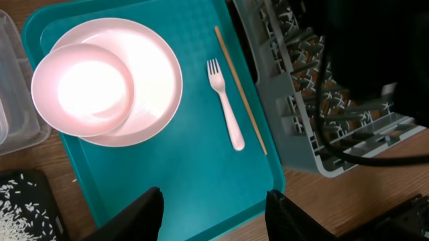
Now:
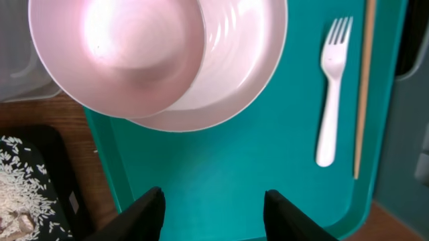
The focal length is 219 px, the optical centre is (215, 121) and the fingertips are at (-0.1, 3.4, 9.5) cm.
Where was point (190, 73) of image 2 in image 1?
[131, 105]
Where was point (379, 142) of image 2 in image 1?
[265, 123]
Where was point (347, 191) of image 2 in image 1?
[265, 165]
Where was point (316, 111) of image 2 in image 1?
[220, 113]
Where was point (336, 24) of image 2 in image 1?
[209, 63]
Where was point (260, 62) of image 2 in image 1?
[174, 93]
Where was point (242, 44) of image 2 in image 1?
[160, 86]
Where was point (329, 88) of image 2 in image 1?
[220, 98]
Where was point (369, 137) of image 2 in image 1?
[259, 122]
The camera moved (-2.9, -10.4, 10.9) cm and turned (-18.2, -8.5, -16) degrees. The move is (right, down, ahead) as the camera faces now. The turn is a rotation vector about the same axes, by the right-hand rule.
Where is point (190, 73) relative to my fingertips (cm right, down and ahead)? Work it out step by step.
In image 1: (131, 105)
Lens distortion: small
With the camera's turn undone = (131, 105) rotated by (18.2, 8.5, 16) degrees = (178, 14)
Shift in y = 14 − 73 = -59 px
Pixels from centre = 14 − 121 = -107 px
Depth = (focal length × move down − pixels from centre × move ahead) ÷ shift = (219 × (-10.4) − (-107) × 10.9) ÷ (-59) = (-2277.6 − (-1166.3)) ÷ (-59) = -1111.3 ÷ (-59) = 18.8 cm
Right of the camera = (x − centre x) × depth ÷ focal length = (190 − 215) × 18.8 ÷ 219 = -2.1 cm
Down from the camera = (y − centre y) × depth ÷ focal length = (73 − 121) × 18.8 ÷ 219 = -4.1 cm
Offset = (right, down, depth) − fingertips = (-2.1, -4.1, 18.8) − (-0.1, 3.4, 9.5) = (-2.0, -7.5, 9.3) cm
Between the fingers? no
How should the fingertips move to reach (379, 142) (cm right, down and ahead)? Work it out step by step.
In image 1: (265, 123)
Lens distortion: small
With the camera's turn undone = (265, 123) rotated by (18.2, 8.5, 16) degrees = (311, 71)
Shift in y = 71 − 142 = -71 px
Pixels from centre = 71 − 121 = -50 px
Depth = (focal length × move down − pixels from centre × move ahead) ÷ shift = (219 × (-10.4) − (-50) × 10.9) ÷ (-71) = (-2277.6 − (-545)) ÷ (-71) = -1732.6 ÷ (-71) = 24.4 cm
Right of the camera ≈ 18.5 cm
Down from the camera ≈ 2.4 cm
Offset = (right, down, depth) − fingertips = (18.5, 2.4, 24.4) − (-0.1, 3.4, 9.5) = (18.6, -1.0, 14.9) cm
Between the fingers? no
